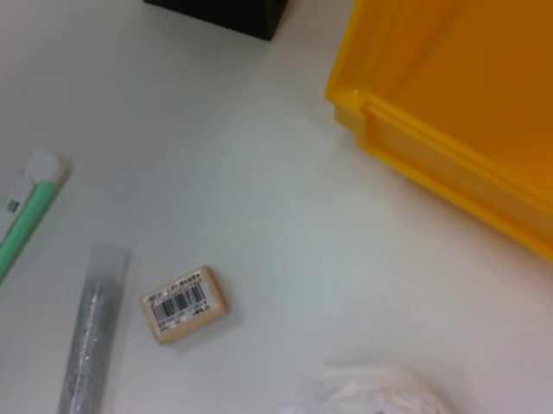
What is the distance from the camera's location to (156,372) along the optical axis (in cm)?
22.4

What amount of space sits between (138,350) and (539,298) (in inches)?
6.70

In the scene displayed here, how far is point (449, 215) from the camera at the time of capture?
230mm

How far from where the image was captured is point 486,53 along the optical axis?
23.7 cm

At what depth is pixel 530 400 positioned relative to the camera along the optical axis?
0.691ft

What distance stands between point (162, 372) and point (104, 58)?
154mm

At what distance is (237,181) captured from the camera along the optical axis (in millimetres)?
242

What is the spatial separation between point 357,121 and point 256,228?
6.9 centimetres

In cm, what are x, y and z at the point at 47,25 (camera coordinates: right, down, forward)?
(-12.0, -9.4, 27.0)

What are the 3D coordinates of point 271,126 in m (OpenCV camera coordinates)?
(-0.005, -0.039, 0.247)

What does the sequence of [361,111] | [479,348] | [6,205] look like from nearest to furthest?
1. [361,111]
2. [479,348]
3. [6,205]

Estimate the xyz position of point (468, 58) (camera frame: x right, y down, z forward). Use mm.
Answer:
(84, -68, 238)

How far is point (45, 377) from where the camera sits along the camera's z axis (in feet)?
0.745

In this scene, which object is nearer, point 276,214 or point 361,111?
point 361,111

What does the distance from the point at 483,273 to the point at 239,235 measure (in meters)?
0.106

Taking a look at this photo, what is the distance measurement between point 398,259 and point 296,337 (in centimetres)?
5.5

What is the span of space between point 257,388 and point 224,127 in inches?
4.68

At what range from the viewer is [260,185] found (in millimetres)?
240

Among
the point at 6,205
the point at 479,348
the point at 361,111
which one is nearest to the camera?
the point at 361,111

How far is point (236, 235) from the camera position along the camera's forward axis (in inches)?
9.27

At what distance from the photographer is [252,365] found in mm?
221

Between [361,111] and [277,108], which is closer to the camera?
[361,111]

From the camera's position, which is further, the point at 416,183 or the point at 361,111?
the point at 416,183
